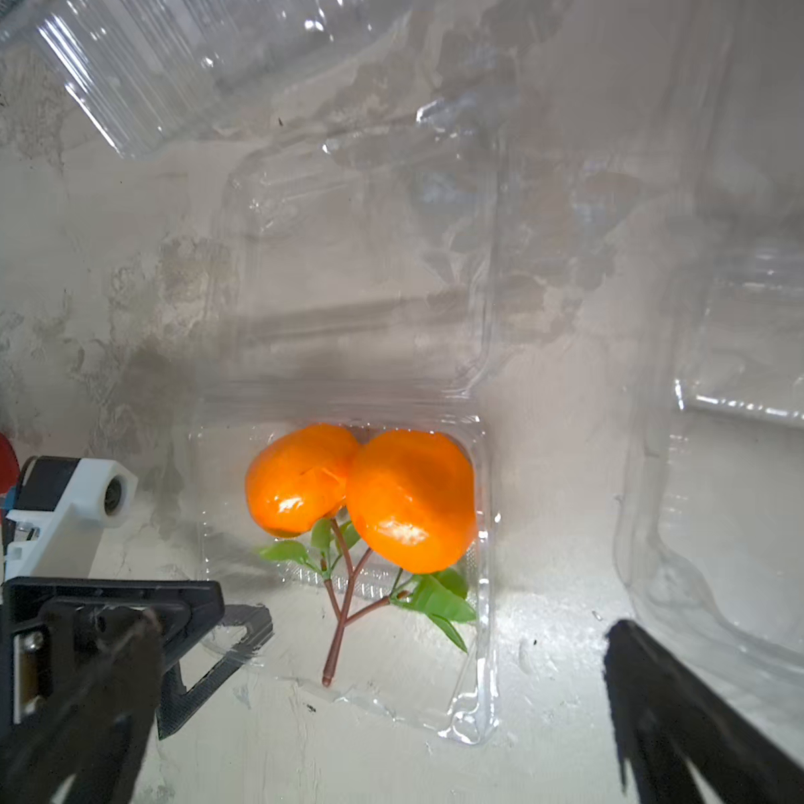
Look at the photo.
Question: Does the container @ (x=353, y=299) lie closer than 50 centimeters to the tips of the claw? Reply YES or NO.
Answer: YES.

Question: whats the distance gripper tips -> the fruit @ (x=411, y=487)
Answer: It measures 10.2 centimeters.

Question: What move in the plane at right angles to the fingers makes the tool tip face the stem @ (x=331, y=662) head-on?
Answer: Correction is 3.6 centimeters to the left and 18.5 centimeters down.

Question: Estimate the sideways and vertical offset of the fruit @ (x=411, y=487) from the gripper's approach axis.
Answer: The alignment correction needed for the fruit @ (x=411, y=487) in the gripper's own frame is 1.0 centimeters to the right and 3.2 centimeters down.

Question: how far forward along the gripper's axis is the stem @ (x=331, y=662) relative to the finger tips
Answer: 12.7 centimeters more.

